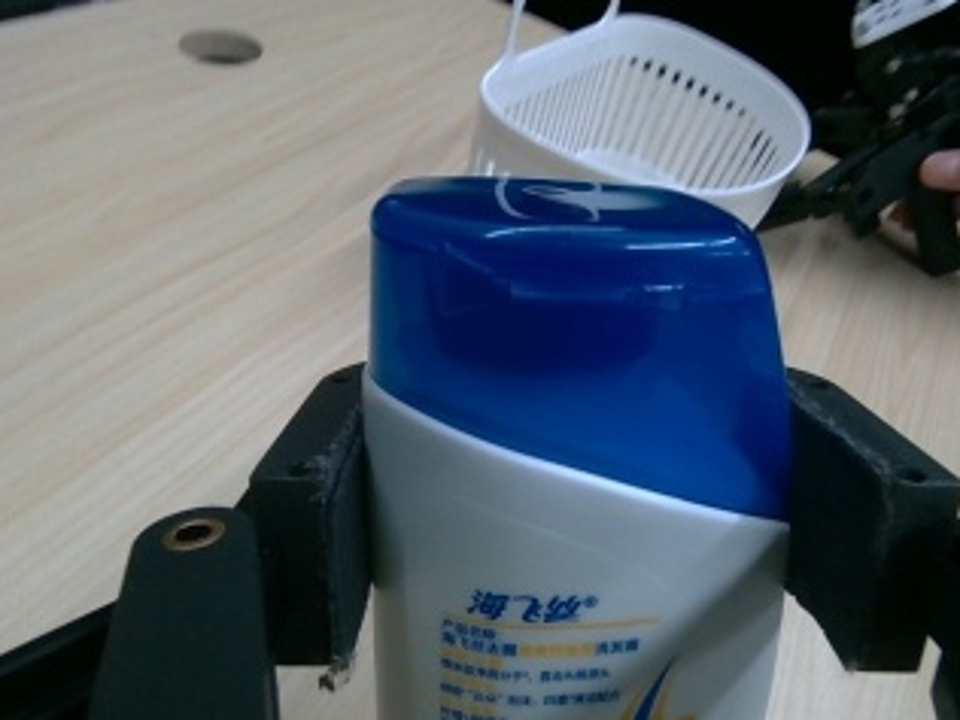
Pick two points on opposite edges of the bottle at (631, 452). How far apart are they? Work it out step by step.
Physical span ≈ 5.1 cm
Endpoints: (369, 452), (788, 452)
Span in the image = 788 - 369 = 419 px
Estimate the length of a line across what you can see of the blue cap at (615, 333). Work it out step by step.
Physical span ≈ 4.9 cm
Endpoints: (374, 285), (782, 366)
Span in the image = sqrt((782 - 374)^2 + (366 - 285)^2) = 416 px
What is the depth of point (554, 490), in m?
0.071
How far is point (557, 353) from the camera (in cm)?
7.0
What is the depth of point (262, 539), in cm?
7.1
